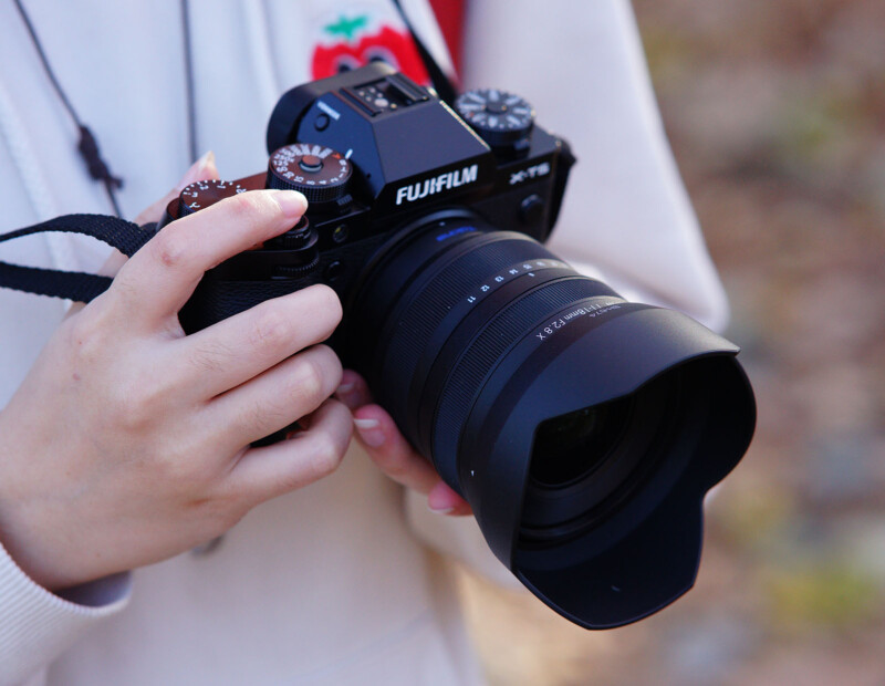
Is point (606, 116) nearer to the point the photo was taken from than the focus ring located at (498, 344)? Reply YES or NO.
NO
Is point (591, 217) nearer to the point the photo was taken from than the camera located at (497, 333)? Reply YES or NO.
NO
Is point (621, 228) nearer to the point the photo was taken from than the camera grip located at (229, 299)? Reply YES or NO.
NO
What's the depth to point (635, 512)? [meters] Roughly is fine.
Around 0.46 m.
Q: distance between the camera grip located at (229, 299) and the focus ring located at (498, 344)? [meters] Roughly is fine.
Close to 0.08 m.
